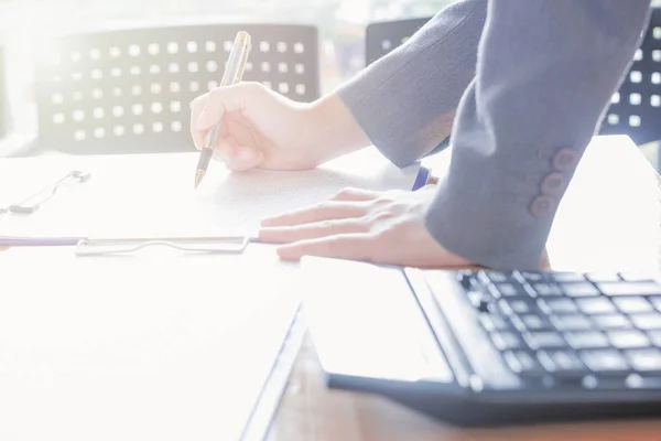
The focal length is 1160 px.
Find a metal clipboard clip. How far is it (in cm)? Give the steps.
Pixel: (163, 243)
Edges: (77, 247), (251, 240)
Size in pixels = √((251 − 77)² + (247 − 240)²) = 174 px
Actual size ≈ 11.8 cm
Depth = focal length × actual size ÷ size in pixels = 1160 × 11.8 ÷ 174 = 78.7 cm
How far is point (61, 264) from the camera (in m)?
0.756
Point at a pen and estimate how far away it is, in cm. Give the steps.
Pixel: (226, 81)
Edges: (195, 186), (246, 32)
Size in pixels = √((246 − 195)² + (186 − 32)²) = 162 px
Actual size ≈ 14.2 cm
Depth = focal length × actual size ÷ size in pixels = 1160 × 14.2 ÷ 162 = 101.7 cm
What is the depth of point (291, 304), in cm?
68.0
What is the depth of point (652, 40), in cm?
127.1
